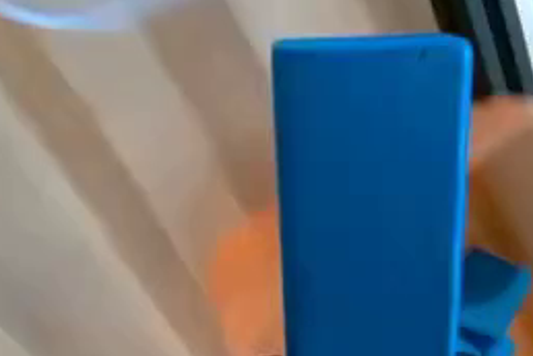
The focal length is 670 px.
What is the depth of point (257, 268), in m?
0.25
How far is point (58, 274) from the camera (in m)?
0.22
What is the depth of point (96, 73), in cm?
20.4
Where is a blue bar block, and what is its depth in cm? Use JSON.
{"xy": [372, 94], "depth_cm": 7.7}
